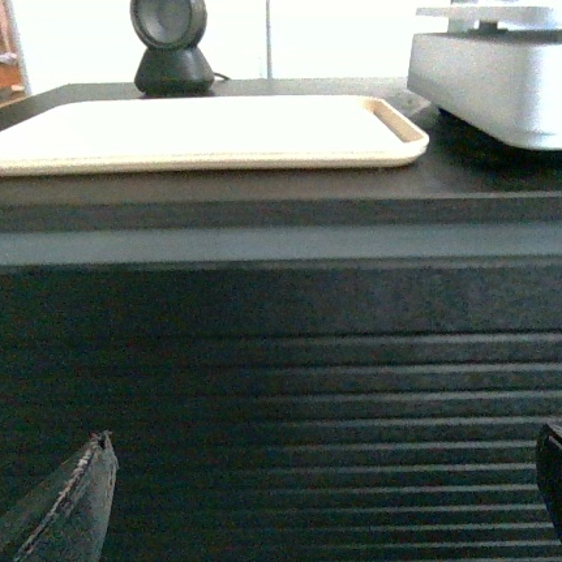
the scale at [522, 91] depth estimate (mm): 286
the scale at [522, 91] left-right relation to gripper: right
